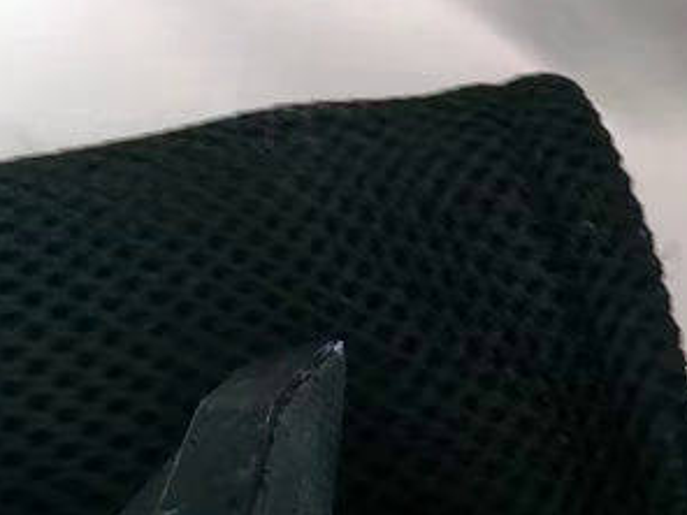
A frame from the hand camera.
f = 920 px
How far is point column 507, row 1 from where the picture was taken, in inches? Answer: 7.1 inches
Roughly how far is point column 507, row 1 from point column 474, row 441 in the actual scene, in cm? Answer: 10.8 centimeters
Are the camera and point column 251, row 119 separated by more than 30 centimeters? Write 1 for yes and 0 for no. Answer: 0
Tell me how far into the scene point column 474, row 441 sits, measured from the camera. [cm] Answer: 9.9 centimeters
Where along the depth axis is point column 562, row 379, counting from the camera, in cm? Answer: 10.4 centimeters
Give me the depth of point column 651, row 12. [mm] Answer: 177 millimeters
